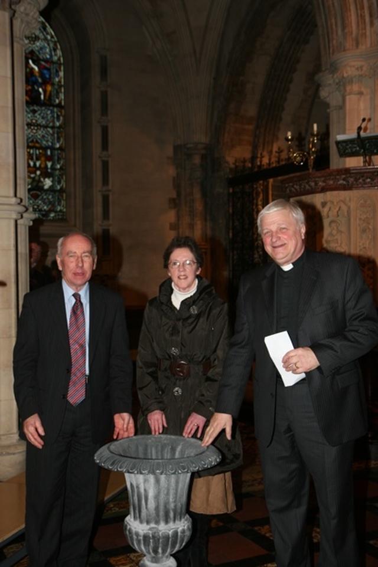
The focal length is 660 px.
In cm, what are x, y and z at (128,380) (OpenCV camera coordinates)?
(-29, 47, 320)

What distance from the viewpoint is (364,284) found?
2.68m

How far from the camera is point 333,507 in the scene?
2.62 m

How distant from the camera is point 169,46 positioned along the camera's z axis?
12.1 m

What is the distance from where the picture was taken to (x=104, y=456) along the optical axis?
8.02 ft

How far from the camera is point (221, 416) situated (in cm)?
283

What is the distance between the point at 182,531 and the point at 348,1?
712 centimetres

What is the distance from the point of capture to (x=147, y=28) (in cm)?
1203

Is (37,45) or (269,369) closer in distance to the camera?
(269,369)

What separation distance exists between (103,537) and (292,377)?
6.39ft

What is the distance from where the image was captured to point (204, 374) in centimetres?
320

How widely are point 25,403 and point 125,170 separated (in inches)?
371

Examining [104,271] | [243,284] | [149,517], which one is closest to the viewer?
[149,517]

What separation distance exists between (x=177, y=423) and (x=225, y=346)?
0.44m

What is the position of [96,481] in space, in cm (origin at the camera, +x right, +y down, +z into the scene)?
(-44, 95, 315)

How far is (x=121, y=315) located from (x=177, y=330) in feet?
0.95

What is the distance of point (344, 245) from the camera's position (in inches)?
247

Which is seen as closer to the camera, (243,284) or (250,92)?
(243,284)

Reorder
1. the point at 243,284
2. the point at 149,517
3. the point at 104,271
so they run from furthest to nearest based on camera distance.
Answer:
the point at 104,271
the point at 243,284
the point at 149,517

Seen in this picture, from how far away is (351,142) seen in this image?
636 centimetres

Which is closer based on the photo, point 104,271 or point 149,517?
point 149,517

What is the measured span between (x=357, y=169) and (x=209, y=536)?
138 inches

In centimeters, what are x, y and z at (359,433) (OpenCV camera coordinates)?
(69, 61, 265)
